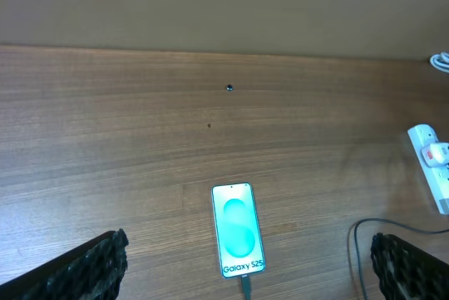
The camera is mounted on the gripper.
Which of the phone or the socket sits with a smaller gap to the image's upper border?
The socket
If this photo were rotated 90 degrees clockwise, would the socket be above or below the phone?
Below
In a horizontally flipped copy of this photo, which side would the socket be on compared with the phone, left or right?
Left
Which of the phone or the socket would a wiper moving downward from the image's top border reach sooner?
The socket
